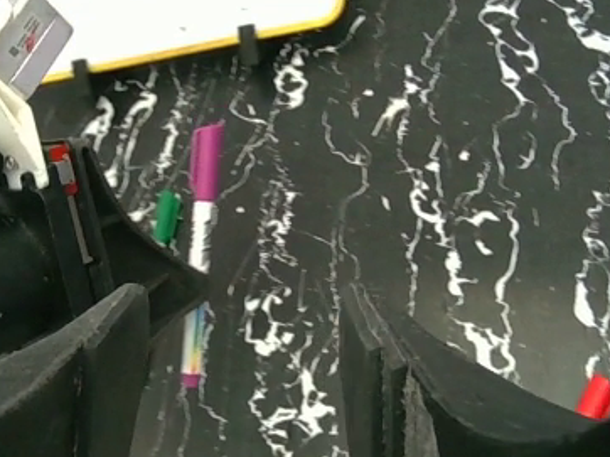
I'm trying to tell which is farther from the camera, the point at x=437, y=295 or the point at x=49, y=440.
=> The point at x=437, y=295
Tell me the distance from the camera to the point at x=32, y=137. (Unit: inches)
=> 9.6in
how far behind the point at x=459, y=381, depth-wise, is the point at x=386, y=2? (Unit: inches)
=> 17.0in
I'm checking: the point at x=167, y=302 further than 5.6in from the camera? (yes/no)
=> Yes
